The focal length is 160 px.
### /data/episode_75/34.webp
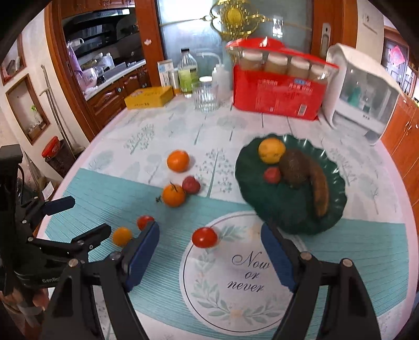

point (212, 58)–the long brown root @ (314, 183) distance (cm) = 56.1
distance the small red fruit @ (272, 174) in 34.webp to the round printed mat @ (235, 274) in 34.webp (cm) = 17.7
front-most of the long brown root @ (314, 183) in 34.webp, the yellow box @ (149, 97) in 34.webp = long brown root
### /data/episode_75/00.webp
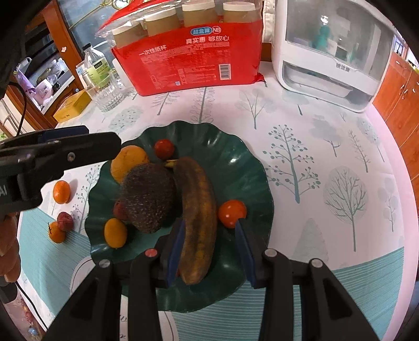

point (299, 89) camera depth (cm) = 26.0
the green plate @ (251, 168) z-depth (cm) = 17.8
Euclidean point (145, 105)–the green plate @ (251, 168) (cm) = 27.1
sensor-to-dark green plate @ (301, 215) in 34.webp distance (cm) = 24.2
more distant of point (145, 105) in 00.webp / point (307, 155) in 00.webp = point (145, 105) in 00.webp
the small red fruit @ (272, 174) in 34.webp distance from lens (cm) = 26.8
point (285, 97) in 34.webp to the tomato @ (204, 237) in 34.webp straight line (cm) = 42.3
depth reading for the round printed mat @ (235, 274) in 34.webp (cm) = 20.2
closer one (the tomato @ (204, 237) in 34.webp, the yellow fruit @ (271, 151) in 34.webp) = tomato
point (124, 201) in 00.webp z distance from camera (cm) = 14.6
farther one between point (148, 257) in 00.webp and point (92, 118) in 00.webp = point (92, 118) in 00.webp
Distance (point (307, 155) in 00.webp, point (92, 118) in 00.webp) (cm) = 49.9
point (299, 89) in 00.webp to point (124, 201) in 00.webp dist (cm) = 36.9
